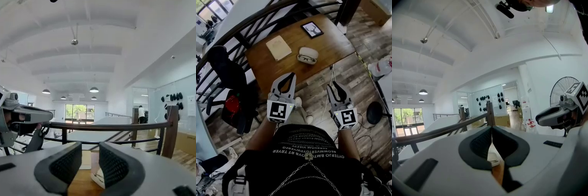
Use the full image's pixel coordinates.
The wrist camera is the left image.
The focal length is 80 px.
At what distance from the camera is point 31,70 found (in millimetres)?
3863

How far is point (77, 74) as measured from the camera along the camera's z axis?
4.63 meters

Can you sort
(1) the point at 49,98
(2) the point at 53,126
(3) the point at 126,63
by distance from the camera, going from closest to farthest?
1. (2) the point at 53,126
2. (3) the point at 126,63
3. (1) the point at 49,98

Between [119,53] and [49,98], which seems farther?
[49,98]

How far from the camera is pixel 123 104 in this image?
368.5 centimetres

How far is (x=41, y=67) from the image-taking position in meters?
3.72

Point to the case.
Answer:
(96, 179)

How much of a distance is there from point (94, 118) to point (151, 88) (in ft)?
13.03

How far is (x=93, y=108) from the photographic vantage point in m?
5.61

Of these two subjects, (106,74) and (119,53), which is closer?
(119,53)

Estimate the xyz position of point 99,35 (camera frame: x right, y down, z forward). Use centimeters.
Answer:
(9.3, -214.4, 232.5)

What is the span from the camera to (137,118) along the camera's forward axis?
88.59 inches

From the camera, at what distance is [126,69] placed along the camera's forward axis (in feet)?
8.85

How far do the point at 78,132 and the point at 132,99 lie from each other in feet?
8.65

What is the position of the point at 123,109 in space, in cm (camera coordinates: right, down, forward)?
(120.5, 54.9, 366.0)

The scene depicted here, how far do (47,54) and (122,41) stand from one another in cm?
319.1

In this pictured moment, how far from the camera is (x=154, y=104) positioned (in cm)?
344.5

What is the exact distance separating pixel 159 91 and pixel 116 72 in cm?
231.6
